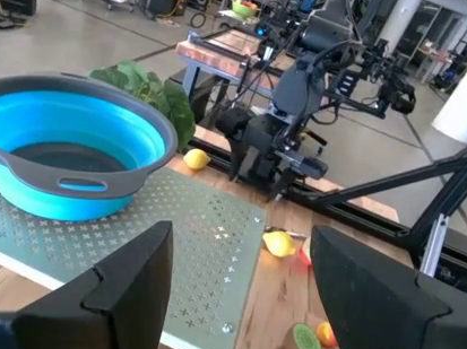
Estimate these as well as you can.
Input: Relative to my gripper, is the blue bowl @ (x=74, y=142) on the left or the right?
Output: Left
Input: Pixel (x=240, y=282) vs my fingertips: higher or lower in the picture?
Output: Lower
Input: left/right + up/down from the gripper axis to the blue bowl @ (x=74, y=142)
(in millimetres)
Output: 170 millimetres left, 49 millimetres down
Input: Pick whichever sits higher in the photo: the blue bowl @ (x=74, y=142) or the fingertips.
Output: The blue bowl @ (x=74, y=142)
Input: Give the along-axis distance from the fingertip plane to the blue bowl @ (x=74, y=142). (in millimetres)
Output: 325 millimetres
